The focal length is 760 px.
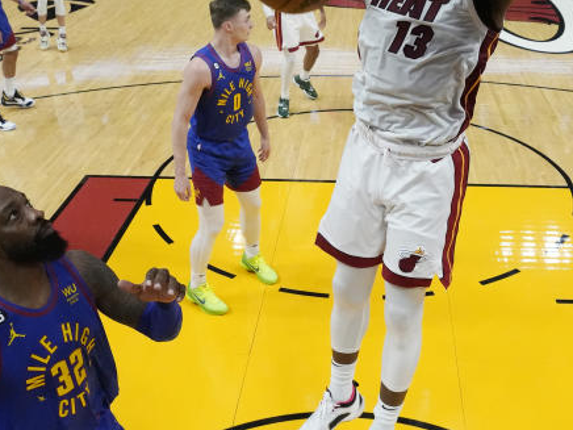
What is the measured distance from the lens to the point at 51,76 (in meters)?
8.81

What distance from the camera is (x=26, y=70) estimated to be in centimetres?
904

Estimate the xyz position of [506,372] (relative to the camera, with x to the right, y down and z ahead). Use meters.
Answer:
(1.18, 0.85, 4.02)

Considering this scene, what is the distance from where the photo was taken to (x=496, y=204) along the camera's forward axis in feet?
18.9

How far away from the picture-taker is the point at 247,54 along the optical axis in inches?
166

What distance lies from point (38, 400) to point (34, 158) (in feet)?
15.8

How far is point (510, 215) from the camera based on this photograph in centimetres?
560

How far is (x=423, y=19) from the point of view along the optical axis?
2.51 meters

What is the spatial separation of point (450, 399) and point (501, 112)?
4515 mm

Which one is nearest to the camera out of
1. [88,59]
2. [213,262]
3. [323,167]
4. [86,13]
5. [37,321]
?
[37,321]

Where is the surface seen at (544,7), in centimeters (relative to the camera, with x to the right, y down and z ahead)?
(404, -324, 1170)

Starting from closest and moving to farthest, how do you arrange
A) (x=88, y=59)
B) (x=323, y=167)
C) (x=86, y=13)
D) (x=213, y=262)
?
(x=213, y=262)
(x=323, y=167)
(x=88, y=59)
(x=86, y=13)

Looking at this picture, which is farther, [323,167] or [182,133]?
[323,167]

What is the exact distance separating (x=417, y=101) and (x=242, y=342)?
7.01 feet

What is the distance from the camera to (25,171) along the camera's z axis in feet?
21.1

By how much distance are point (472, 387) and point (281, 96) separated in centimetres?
433

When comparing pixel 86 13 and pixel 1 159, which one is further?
pixel 86 13

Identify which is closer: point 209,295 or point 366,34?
point 366,34

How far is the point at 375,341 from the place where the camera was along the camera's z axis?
4332 millimetres

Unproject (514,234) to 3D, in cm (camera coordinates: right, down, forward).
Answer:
(163, 14, 534)

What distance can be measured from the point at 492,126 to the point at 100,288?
5.59m

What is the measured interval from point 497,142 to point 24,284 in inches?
216

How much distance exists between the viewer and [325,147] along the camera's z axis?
682 centimetres
